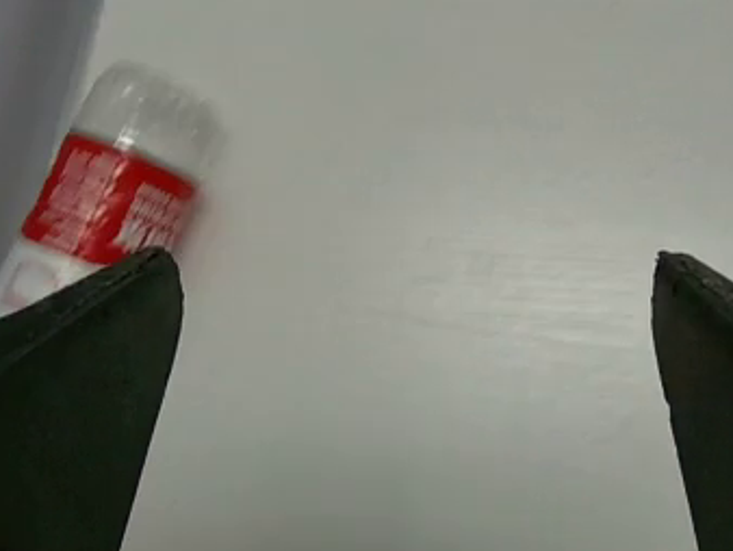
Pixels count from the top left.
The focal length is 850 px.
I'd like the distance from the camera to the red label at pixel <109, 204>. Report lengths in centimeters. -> 36.2
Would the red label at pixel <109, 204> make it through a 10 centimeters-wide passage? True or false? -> True.
